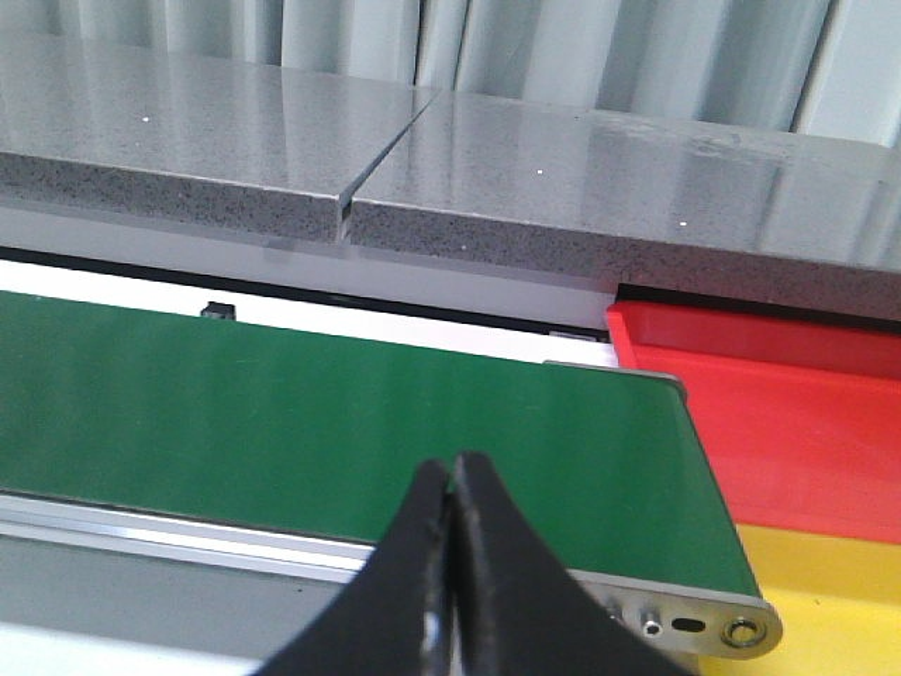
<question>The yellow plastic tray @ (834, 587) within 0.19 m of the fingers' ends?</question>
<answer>no</answer>
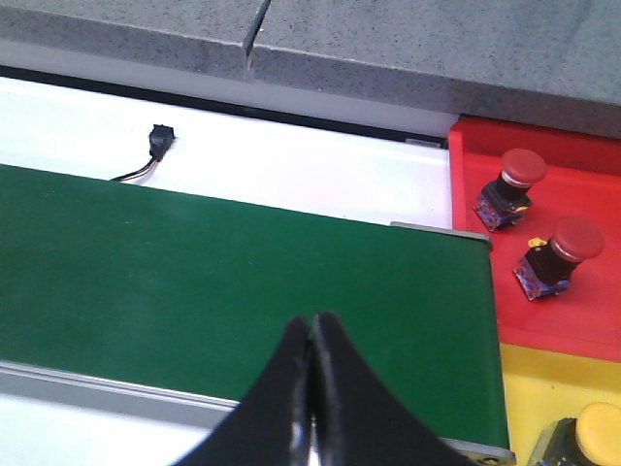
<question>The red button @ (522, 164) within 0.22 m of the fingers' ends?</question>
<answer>no</answer>
